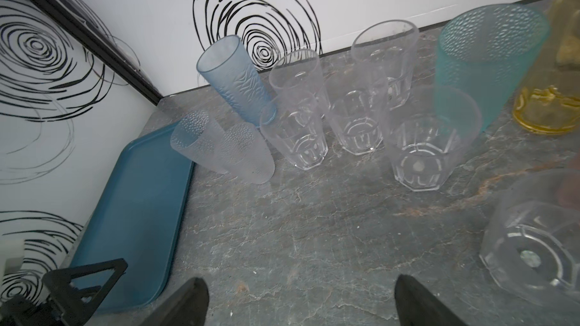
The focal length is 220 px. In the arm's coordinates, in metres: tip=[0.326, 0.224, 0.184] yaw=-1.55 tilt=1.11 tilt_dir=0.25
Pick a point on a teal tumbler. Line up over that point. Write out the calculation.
Teal tumbler: at (489, 42)
Where the gripper would land: (364, 305)
Error right in the image: about 0.177 m
Error up in the image: about 0.210 m
Image right, in the arm's axes = (cos(yaw), sin(yaw)) = (cos(-1.55), sin(-1.55)) = (0.021, -1.000)
Image up, in the arm's axes = (-sin(yaw), cos(yaw)) = (1.000, 0.021)
Move = error right * image right + error up * image up = 0.177 * (0.021, -1.000) + 0.210 * (1.000, 0.021) = (0.214, -0.173) m
New position = tip + move = (0.326, 0.224) + (0.214, -0.173) = (0.540, 0.051) m
Distance to move = sqrt(0.214^2 + (-0.173)^2) = 0.275 m
Already lined up (within 0.02 m)? 0.275 >= 0.02, so no
